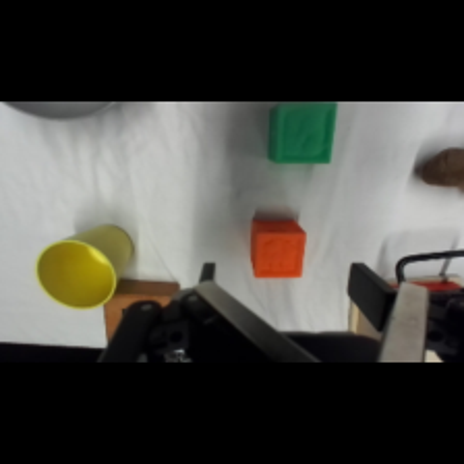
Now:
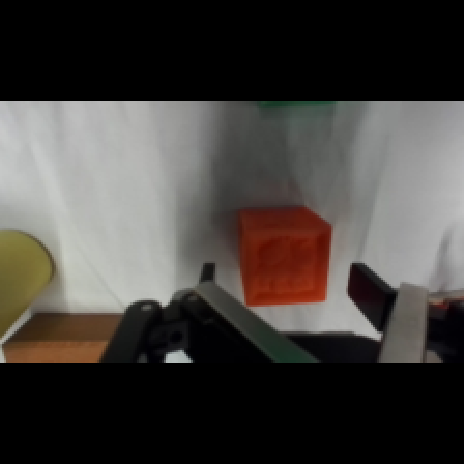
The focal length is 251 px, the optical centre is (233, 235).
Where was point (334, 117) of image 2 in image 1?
[312, 170]
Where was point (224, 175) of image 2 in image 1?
[244, 198]
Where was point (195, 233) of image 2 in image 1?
[223, 232]
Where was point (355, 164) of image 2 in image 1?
[325, 195]
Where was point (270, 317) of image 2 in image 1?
[267, 290]
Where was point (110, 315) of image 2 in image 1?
[164, 283]
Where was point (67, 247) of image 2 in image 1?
[143, 237]
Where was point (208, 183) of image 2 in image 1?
[234, 202]
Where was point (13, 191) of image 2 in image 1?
[115, 202]
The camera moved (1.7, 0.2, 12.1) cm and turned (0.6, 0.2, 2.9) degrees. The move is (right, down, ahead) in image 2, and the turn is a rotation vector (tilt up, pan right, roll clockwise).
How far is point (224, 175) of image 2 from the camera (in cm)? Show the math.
Same point in image 1: (244, 198)
Lens distortion: small
Corrected for the turn = (244, 198) rotated by (-0.6, -0.2, -2.9) degrees = (241, 200)
Disparity in y = 200 - 175 = 25 px
Pixels from centre = 200 - 235 = -35 px
Depth = (focal length * move down - pixels from centre * move ahead) / disparity = (251 * 0.2 - (-35) * 12.1) / 25 = (50.2 - (-423.5)) / 25 = 473.7 / 25 = 18.9 cm
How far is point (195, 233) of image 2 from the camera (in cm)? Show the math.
Same point in image 1: (223, 232)
Lens distortion: small
Corrected for the turn = (223, 232) rotated by (-0.6, -0.2, -2.9) degrees = (222, 235)
Disparity in x = 222 - 195 = 27 px
Pixels from centre = 222 - 233 = -11 px
Depth = (focal length * move right - pixels from centre * move ahead) / disparity = (251 * 1.7 - (-11) * 12.1) / 27 = (426.7 - (-133.1)) / 27 = 559.8 / 27 = 20.7 cm
